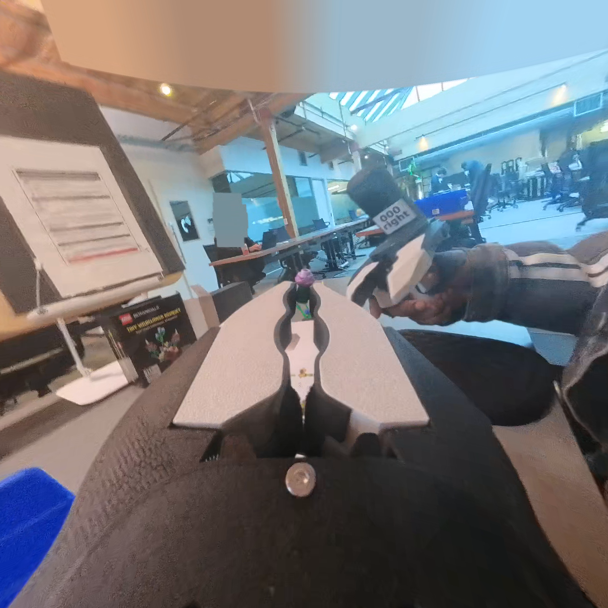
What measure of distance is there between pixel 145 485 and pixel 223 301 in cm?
54.3

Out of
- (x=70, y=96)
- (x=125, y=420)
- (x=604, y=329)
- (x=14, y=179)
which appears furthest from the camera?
(x=70, y=96)

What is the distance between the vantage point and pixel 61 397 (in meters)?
0.461

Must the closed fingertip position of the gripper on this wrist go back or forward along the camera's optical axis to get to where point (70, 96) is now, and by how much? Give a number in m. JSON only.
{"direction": "forward", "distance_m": 0.381}

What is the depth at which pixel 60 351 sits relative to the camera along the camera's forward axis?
5.188 ft

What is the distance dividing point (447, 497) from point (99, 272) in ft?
1.968

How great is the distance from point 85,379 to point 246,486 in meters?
0.636

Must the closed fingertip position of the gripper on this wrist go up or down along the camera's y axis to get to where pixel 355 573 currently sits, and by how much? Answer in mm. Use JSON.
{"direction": "down", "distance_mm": 50}

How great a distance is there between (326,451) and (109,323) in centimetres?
38.0

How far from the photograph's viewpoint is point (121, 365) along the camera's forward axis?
0.435 metres

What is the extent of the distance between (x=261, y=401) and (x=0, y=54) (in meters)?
5.098

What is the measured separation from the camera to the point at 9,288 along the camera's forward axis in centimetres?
38.7

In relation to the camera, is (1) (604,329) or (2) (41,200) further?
(2) (41,200)

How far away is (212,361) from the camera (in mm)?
80

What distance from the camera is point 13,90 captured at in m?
0.455

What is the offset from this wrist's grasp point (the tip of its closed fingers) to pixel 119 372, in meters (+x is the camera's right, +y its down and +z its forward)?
(-0.362, 0.145, 0.358)

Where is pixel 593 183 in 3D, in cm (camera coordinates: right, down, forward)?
(286.9, -118.9, 252.4)

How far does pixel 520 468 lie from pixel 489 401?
2.12 inches

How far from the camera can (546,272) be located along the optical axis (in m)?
0.240

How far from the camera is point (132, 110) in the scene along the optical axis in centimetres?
401.9

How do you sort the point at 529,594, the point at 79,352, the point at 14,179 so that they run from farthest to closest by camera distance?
the point at 79,352, the point at 14,179, the point at 529,594

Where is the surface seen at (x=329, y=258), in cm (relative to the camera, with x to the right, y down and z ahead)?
(46.7, -81.7, 461.8)

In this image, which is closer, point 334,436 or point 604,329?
point 334,436

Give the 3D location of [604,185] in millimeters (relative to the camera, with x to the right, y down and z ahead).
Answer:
(2873, -1132, 2435)

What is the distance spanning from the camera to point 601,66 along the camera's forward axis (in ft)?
13.511

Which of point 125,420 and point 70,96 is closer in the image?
point 125,420

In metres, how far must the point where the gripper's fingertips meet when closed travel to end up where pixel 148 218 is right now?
0.579
